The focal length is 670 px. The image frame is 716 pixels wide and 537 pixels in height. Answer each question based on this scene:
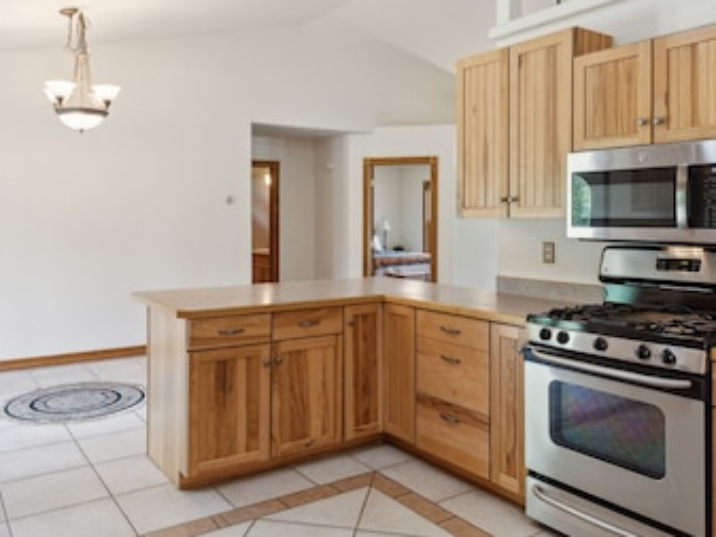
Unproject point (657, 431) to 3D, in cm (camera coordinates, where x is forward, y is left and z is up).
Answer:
(244, -104, -56)

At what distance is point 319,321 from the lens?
345 cm

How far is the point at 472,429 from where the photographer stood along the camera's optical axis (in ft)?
10.6

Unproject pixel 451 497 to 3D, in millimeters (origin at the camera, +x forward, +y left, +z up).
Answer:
(3206, -423, -1048)

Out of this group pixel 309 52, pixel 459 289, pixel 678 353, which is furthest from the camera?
pixel 309 52

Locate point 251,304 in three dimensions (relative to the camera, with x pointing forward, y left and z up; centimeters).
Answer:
(320, 51, -17)

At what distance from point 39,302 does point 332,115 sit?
352 cm

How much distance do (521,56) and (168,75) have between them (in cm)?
391

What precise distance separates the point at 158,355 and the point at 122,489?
65 centimetres

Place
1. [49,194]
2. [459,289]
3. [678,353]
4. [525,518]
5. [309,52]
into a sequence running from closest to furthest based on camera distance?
[678,353], [525,518], [459,289], [49,194], [309,52]

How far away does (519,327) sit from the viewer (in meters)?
2.96

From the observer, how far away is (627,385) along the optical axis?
250 cm

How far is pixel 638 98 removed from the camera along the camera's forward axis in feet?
9.13

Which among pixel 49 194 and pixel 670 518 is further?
pixel 49 194

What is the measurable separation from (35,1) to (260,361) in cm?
260

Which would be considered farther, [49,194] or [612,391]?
[49,194]

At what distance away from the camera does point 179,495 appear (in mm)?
3175

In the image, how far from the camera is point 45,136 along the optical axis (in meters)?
5.52

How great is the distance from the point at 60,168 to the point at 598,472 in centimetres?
487

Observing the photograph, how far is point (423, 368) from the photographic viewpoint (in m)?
3.48

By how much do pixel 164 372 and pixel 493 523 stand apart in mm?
1688

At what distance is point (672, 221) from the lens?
2659 millimetres

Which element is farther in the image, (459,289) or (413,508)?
(459,289)
